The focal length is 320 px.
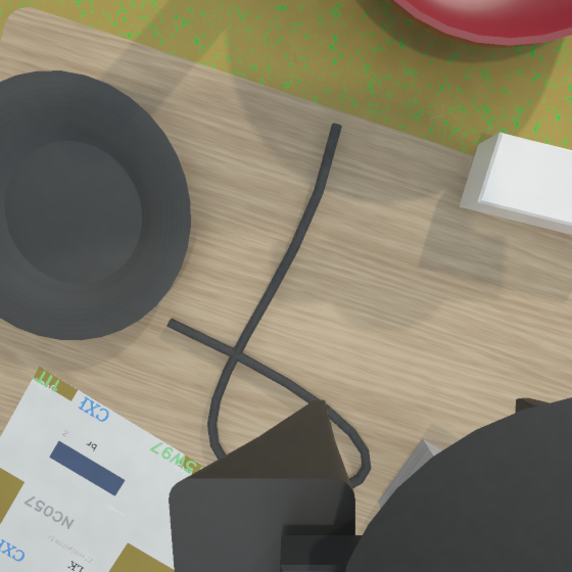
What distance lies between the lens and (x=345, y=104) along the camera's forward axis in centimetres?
18.3

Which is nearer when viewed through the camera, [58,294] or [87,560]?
[58,294]

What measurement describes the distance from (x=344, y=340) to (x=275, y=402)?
0.060 m

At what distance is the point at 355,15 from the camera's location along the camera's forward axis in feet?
0.580

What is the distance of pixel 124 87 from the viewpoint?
0.185m

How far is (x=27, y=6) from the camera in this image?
182mm

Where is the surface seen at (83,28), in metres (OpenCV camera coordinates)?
(-0.115, -0.146, 0.182)

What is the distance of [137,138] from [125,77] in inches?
1.60

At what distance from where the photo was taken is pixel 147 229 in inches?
7.42

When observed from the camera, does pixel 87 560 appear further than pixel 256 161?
Yes

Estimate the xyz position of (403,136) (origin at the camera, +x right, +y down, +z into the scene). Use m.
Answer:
(0.068, -0.086, 0.183)

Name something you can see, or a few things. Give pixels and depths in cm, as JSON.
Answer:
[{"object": "plate", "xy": [85, 207], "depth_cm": 19.1}, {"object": "block", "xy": [521, 182], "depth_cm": 16.4}]

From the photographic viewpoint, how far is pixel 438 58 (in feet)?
0.584

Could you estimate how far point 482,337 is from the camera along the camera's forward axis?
7.74 inches

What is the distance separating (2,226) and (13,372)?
95 millimetres

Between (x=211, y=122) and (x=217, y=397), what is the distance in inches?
6.54

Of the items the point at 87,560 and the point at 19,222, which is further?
the point at 87,560

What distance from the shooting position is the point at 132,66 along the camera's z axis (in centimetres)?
18.4
